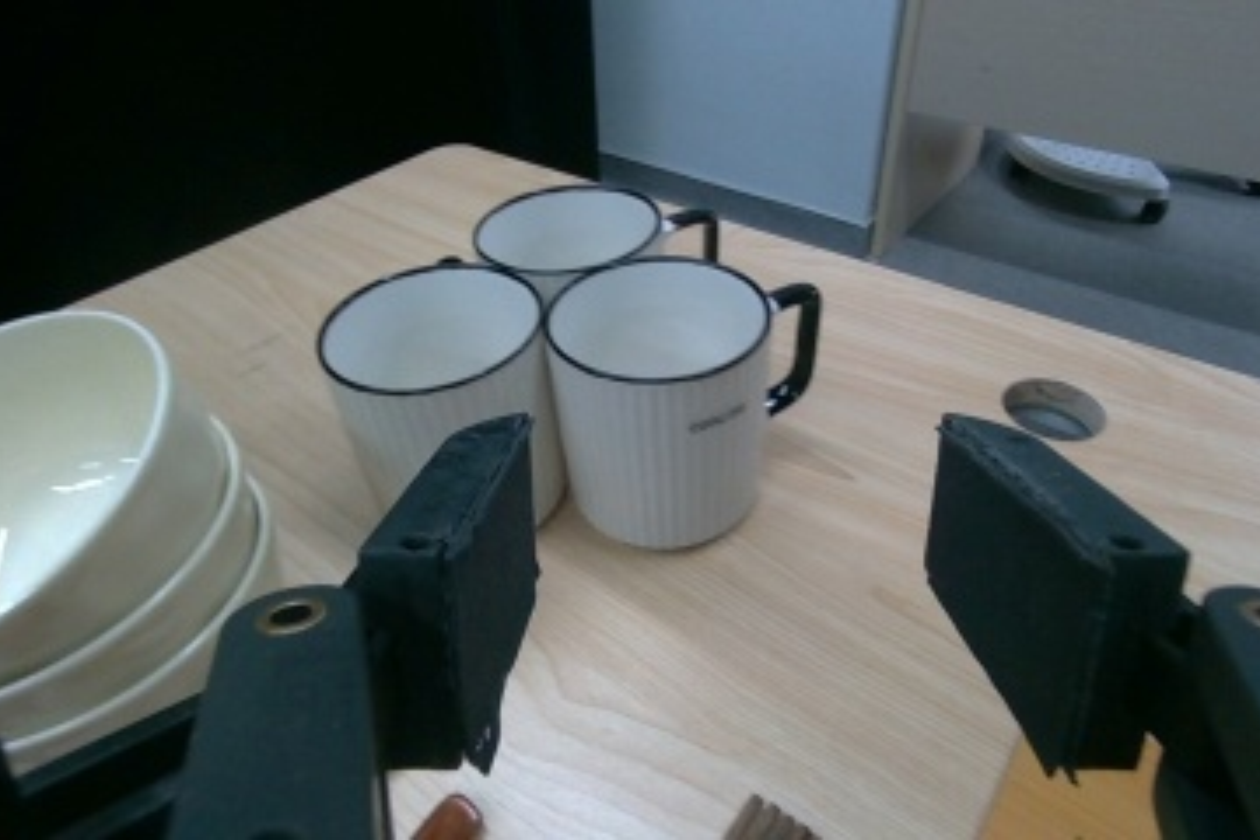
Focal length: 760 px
The estimated width of the mug @ (670, 400) is 0.08 m.
The range from the camera to the mug @ (670, 400) is 0.26 m.
The z-distance from the camera to the bowl @ (75, 453) is 0.27 m.
